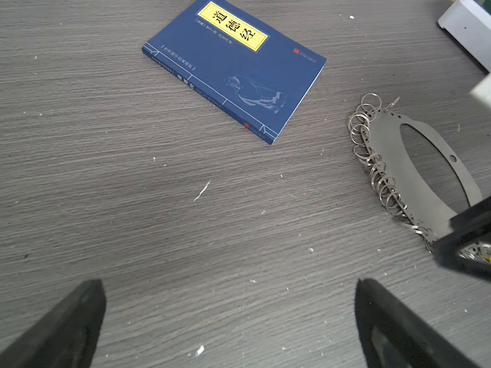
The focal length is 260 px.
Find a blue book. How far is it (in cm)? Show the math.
Location: (252, 71)
Edges: (177, 16), (299, 102)
Size in the image = √((299 − 177)² + (102 − 16)²) = 149 px
True size ≈ 18.5 cm
Depth = focal length × true size / size in the image = 260 × 18.5 / 149 = 32.3 cm
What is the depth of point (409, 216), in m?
0.274
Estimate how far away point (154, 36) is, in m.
0.319
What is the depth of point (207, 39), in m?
0.328
